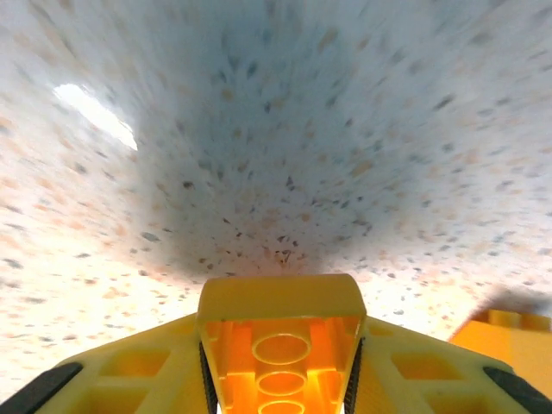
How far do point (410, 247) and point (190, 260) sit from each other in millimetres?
67

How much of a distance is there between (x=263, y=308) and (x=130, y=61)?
2.29 inches

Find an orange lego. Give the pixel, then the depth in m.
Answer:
[280, 341], 0.081 m

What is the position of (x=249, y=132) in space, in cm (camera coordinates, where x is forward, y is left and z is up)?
(7.8, 0.6, 1.7)

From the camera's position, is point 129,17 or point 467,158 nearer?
point 129,17

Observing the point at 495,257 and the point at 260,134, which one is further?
the point at 495,257

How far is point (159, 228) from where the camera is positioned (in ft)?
0.295

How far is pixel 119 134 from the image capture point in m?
0.075

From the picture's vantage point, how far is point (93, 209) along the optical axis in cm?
8.5

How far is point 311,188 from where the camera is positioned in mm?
88

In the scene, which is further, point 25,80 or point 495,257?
point 495,257

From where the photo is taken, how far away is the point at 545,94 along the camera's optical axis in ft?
0.265

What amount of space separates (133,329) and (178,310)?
0.71 inches

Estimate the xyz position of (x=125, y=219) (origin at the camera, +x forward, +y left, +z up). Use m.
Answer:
(0.087, 0.039, -0.003)

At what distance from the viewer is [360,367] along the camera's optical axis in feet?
0.235

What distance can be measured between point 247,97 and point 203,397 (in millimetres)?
68

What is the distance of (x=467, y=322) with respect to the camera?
131 millimetres

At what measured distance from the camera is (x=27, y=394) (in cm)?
5.4
